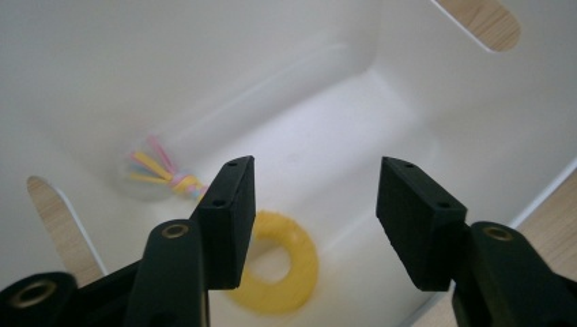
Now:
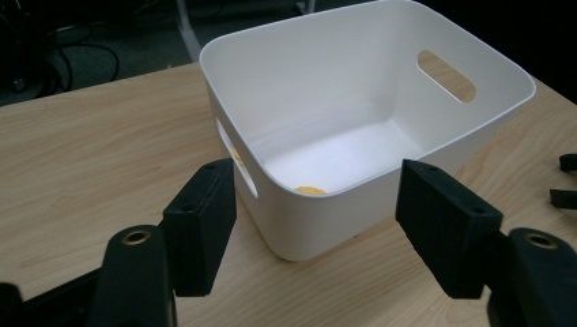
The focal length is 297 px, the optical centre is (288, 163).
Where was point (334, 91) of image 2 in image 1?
[279, 38]
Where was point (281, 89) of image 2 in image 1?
[179, 59]
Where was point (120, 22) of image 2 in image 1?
out of view
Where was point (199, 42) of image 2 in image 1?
out of view
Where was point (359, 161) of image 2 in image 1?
[327, 148]
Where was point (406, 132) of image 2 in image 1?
[395, 89]
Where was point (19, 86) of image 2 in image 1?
out of view
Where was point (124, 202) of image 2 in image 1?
out of view
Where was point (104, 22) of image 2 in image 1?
out of view
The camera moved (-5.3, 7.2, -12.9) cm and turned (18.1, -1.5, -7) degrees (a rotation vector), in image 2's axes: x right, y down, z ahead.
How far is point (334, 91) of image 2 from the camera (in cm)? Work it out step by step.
Same point in image 1: (279, 38)
Lens distortion: small
Without the rotation = (279, 38) rotated by (-18.1, 1.5, 7) degrees = (296, 139)
Disparity in y = 139 - 91 = 48 px
Pixels from centre = 139 - 163 = -24 px
Depth = (focal length * move down - pixels from centre * move ahead) / disparity = (297 * 7.2 - (-24) * (-12.9)) / 48 = (2138.4 - 309.6) / 48 = 1828.8 / 48 = 38.1 cm
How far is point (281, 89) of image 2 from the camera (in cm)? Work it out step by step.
Same point in image 1: (179, 59)
Lens distortion: small
Without the rotation = (179, 59) rotated by (-18.1, 1.5, 7) degrees = (201, 146)
Disparity in x = 201 - 281 = -80 px
Pixels from centre = 201 - 288 = -87 px
Depth = (focal length * move right - pixels from centre * move ahead) / disparity = (297 * (-5.3) - (-87) * (-12.9)) / (-80) = (-1574.1 - 1122.3) / (-80) = -2696.4 / (-80) = 33.7 cm
